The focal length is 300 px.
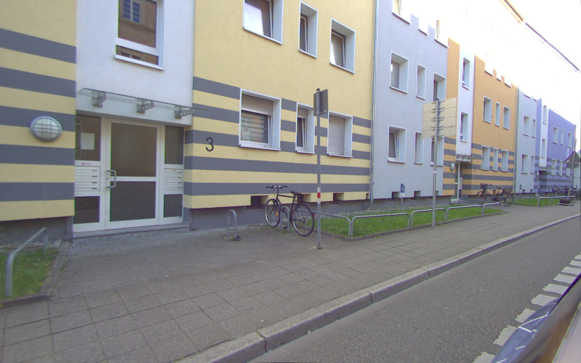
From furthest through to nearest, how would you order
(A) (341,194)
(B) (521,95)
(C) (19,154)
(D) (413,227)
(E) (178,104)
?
1. (B) (521,95)
2. (A) (341,194)
3. (D) (413,227)
4. (E) (178,104)
5. (C) (19,154)

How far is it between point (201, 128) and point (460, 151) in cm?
1410

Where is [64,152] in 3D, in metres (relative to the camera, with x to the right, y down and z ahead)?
(-3.73, -0.42, 5.03)

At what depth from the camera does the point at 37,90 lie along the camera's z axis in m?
4.77

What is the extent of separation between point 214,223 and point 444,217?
7.27 m

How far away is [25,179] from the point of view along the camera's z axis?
4732 millimetres

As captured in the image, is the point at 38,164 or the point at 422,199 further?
the point at 422,199

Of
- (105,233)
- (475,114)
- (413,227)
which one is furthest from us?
(475,114)

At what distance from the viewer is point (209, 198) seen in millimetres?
6798

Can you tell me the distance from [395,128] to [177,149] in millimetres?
9127

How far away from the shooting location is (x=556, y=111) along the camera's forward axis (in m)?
25.6

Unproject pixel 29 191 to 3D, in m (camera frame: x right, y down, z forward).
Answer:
(-4.06, 0.20, 4.74)

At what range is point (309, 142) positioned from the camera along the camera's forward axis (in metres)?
9.17

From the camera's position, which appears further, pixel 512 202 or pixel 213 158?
pixel 512 202

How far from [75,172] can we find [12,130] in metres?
1.01

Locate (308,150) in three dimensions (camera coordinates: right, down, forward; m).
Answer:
(0.63, -0.78, 8.76)

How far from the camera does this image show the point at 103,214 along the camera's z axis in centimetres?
581

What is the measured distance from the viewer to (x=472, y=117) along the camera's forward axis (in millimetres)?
16390

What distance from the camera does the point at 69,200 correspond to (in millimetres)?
5106

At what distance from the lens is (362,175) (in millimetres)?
10654

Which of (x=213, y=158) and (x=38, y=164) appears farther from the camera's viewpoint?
(x=213, y=158)

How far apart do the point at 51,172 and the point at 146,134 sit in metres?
3.00

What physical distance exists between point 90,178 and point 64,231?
3.29 feet
